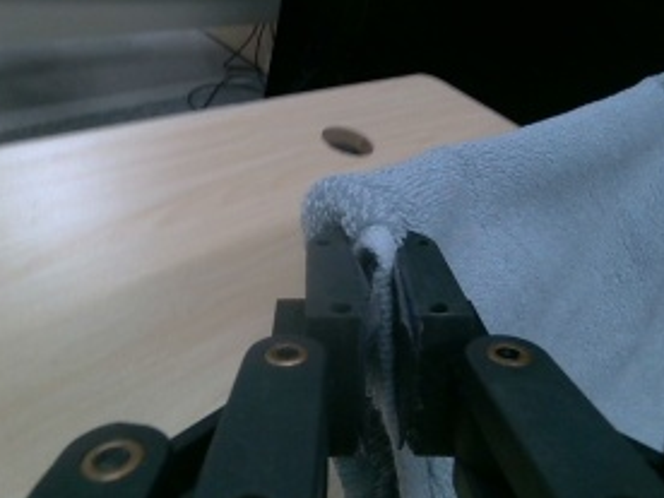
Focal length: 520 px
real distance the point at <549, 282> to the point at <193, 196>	234 mm.
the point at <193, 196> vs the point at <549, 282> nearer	The point at <549, 282>.
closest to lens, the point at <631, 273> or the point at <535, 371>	The point at <535, 371>.
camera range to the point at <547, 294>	223 mm.
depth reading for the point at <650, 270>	266 mm.
